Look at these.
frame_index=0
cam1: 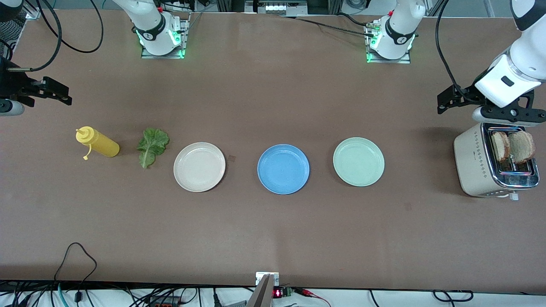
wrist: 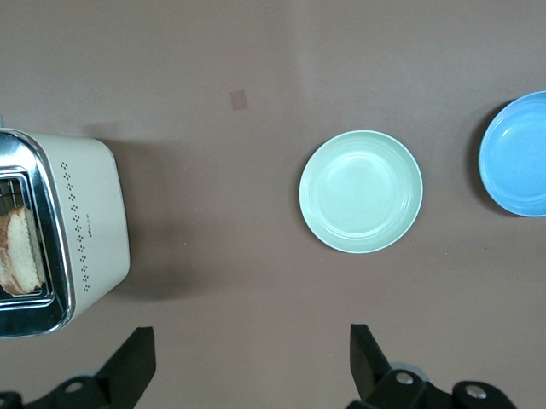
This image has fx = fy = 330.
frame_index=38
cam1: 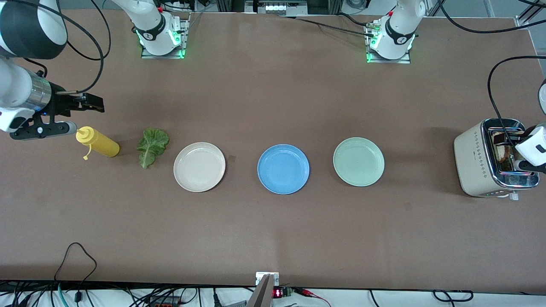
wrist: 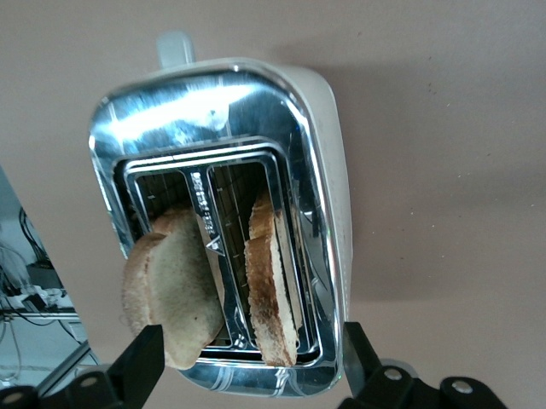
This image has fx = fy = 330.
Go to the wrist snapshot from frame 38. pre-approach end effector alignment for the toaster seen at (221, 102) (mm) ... 18 left / 117 up
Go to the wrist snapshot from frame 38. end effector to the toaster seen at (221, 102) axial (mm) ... 22
